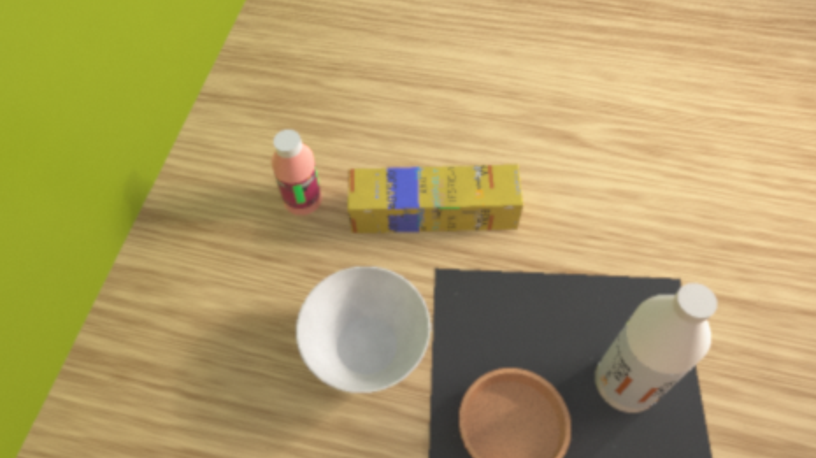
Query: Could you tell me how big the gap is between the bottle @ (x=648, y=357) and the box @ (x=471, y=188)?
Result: Roughly 7.1 inches.
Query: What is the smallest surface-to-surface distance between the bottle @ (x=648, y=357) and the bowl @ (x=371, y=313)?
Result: Roughly 7.1 inches.
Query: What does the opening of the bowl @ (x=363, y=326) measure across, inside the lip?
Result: Roughly 5.3 inches.
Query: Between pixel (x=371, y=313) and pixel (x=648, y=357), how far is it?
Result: Roughly 11.8 inches.
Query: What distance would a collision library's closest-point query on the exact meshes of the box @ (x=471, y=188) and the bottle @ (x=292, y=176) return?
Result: Roughly 1.5 inches.
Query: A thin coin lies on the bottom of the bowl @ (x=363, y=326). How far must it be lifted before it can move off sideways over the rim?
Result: Roughly 2.2 inches.
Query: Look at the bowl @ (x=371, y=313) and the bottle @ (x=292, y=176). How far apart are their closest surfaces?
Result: Roughly 4.8 inches.
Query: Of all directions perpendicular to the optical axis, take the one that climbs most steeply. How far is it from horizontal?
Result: Roughly 30°.
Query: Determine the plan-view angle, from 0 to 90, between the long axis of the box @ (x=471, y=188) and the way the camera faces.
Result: Roughly 90°.
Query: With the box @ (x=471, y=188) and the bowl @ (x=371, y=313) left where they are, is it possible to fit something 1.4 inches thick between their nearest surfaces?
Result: Yes.
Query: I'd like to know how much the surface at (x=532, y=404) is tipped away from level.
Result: Roughly 0°.
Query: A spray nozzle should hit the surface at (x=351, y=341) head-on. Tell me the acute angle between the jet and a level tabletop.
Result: Roughly 90°.
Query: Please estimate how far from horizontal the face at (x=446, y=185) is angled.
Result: Roughly 0°.
